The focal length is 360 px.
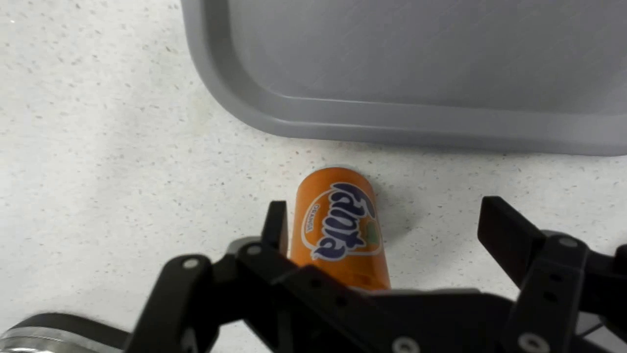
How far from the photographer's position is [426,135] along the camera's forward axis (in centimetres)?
21.7

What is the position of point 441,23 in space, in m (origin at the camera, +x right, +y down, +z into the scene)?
(0.068, -0.081, 0.195)

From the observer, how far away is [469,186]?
260 mm

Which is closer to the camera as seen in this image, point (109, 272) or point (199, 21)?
point (199, 21)

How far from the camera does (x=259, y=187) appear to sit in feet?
0.870

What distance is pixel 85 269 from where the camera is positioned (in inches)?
12.71

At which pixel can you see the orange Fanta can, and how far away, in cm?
(343, 220), 20.4 cm

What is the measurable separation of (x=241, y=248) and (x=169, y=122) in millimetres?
153

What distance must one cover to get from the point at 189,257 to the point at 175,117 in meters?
0.149

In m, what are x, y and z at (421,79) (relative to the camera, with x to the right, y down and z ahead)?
(0.062, -0.055, 0.213)

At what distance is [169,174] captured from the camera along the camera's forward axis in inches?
10.29

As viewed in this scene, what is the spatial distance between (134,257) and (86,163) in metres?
0.099

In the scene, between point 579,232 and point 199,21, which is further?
point 579,232

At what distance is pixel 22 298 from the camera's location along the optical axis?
0.350m

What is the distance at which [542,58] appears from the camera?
0.203m

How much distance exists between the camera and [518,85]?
213 millimetres

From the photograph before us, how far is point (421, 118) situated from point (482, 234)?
0.085 meters
